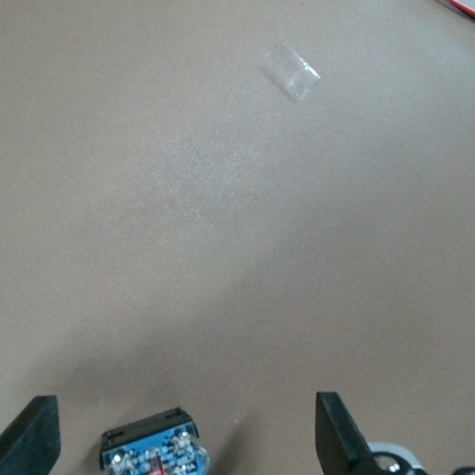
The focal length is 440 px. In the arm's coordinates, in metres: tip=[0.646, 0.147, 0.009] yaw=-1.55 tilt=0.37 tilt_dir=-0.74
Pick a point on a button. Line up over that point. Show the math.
Button: pixel (155, 471)
Spot straight below the gripper: (180, 395)
Gap right in the picture ≈ -0.013 m
Gap up in the picture ≈ -0.020 m
Picture right, in the arm's axes = (cos(yaw), sin(yaw)) = (cos(-1.55), sin(-1.55)) = (0.021, -1.000)
Picture up, in the arm's axes = (-sin(yaw), cos(yaw)) = (1.000, 0.021)
Move = gap right × picture right + gap up × picture up = -0.013 × (0.021, -1.000) + (-0.020) × (1.000, 0.021) = (-0.020, 0.013) m
Goal = tip + move = (0.646, 0.147) + (-0.020, 0.013) = (0.626, 0.160) m
Distance to move = √((-0.020)² + 0.013²) = 0.024 m
Already lined up (within 0.02 m)? 0.024 ≥ 0.02, so no
